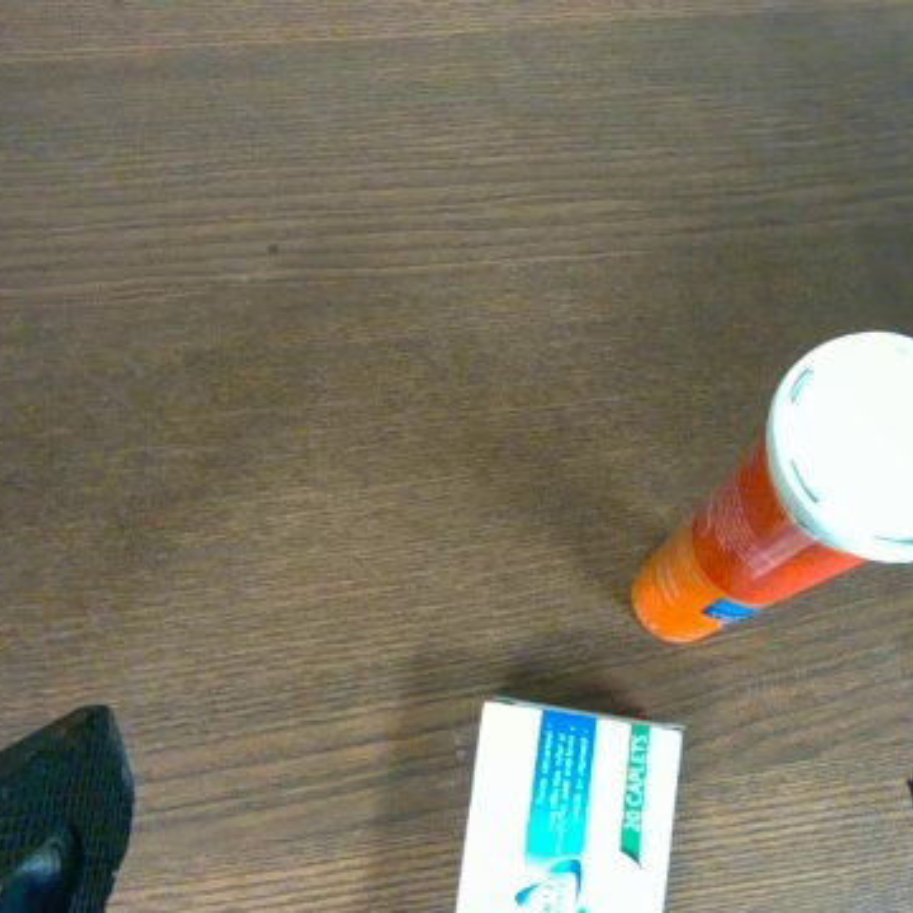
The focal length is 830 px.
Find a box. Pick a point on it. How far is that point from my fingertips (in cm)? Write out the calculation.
Where the fingertips would meet: pixel (524, 750), depth ≈ 9.5 cm
Box: pixel (571, 810), depth ≈ 19.9 cm
Ahead = object depth - fingertip depth = 19.9 - 9.5 = 10.4 cm
Right of the fingertips ≈ 1.0 cm
Down from the fingertips ≈ 5.1 cm
Straight-line distance = √(ahead² + right² + down²) = √(10.4² + 1.0² + 5.1²) = 11.6 cm
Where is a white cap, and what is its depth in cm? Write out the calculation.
Position in the image: (888, 455)
Opposite edges: (886, 333), (886, 561)
Size in pixels = 561 - 333 = 228 px
Physical size ≈ 3.4 cm
Distance = focal length × physical size / size in pixels = 830 × 3.4 / 228 = 12.4 cm
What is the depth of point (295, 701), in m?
0.231
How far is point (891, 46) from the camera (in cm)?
32.4
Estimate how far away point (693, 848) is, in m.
0.223
